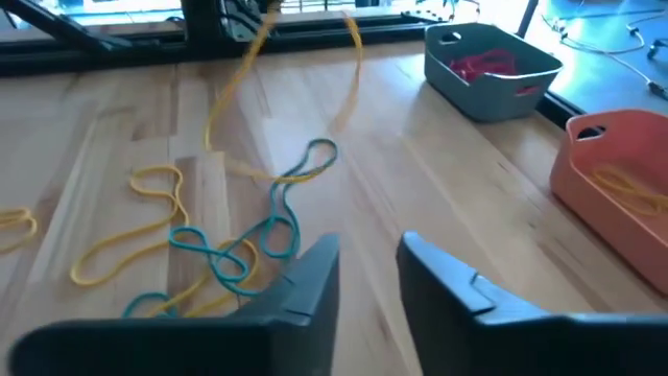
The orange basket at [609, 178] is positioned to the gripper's right.
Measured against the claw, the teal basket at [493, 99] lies right.
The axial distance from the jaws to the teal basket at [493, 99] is 10in.
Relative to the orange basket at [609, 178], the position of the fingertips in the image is lower.
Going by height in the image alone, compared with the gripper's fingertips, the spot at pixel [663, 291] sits lower.
